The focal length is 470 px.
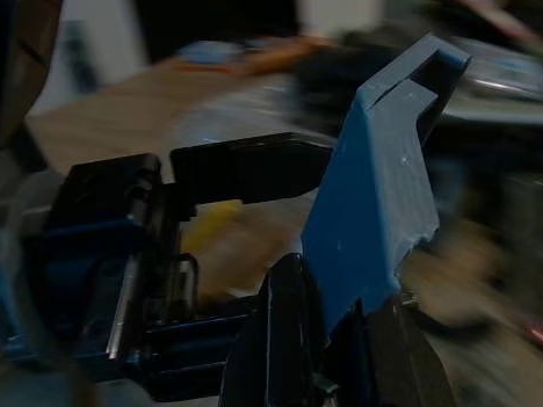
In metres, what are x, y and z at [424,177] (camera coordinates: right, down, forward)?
(0.024, -0.004, 0.073)

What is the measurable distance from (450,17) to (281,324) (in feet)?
1.649

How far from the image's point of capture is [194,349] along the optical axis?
0.436 ft

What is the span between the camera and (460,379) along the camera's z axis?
0.716 ft

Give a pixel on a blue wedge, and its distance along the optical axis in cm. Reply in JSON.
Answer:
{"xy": [376, 216], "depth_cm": 6.8}

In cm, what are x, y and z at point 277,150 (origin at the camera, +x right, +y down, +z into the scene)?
(0.2, -1.9, 16.6)

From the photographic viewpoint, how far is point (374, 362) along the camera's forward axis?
6.8 cm

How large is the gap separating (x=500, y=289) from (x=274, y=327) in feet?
0.777

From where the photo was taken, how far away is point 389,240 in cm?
6.5

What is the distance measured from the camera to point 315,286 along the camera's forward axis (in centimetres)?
8.9

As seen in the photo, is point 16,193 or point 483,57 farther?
point 483,57

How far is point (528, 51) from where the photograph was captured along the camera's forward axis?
44.7 cm

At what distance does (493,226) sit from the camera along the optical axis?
31.4 centimetres

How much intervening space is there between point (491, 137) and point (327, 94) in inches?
5.00

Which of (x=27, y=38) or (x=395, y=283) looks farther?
(x=27, y=38)

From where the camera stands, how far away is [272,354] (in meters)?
0.073

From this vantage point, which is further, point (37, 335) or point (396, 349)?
point (37, 335)
